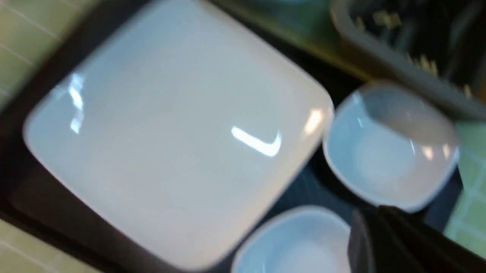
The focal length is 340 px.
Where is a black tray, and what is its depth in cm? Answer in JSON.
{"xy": [41, 207], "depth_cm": 33.3}
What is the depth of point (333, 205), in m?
0.357
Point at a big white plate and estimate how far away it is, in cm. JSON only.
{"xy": [174, 133], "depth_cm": 36.0}
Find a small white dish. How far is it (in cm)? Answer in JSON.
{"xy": [390, 144], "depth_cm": 37.3}
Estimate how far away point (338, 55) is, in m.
0.392
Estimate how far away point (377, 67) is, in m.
0.333
